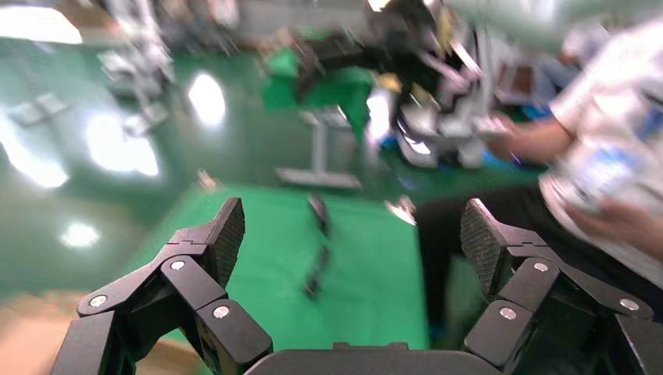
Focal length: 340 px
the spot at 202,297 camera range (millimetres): 91
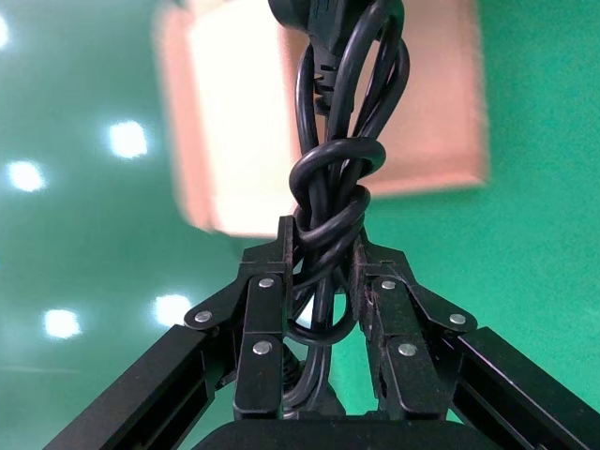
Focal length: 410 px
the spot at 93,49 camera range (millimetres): 581
